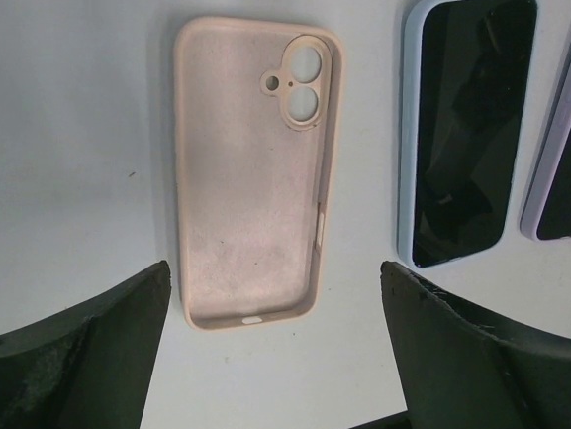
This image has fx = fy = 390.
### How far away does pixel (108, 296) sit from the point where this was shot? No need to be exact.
105 millimetres.

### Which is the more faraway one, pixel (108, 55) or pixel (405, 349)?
Pixel (108, 55).

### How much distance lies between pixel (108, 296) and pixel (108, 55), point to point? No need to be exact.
102 millimetres.

